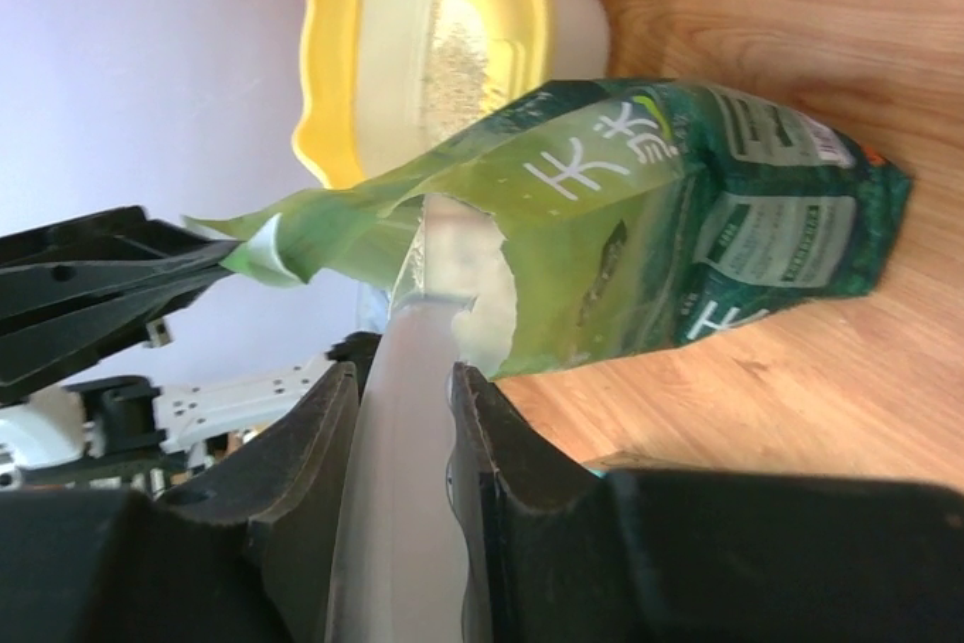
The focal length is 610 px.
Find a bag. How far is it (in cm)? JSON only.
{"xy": [647, 210], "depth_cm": 24.3}
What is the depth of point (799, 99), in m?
0.327
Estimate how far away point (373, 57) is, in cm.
69.9
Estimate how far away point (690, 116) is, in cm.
25.4
